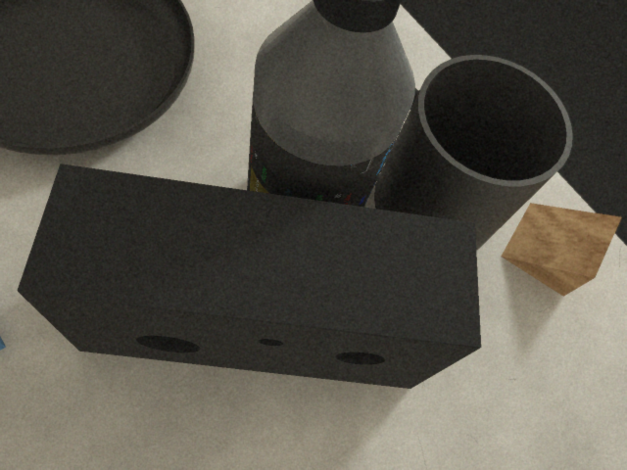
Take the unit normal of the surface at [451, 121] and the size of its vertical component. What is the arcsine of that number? Approximately 0°.
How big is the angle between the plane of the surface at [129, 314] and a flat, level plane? Approximately 90°.
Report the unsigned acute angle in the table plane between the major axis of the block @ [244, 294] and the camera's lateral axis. Approximately 5°.
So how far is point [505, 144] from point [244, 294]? Approximately 19.1 cm.
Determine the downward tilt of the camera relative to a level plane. Approximately 64°.
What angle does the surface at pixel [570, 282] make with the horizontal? Approximately 90°.
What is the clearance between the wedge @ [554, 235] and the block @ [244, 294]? Approximately 6.3 cm.
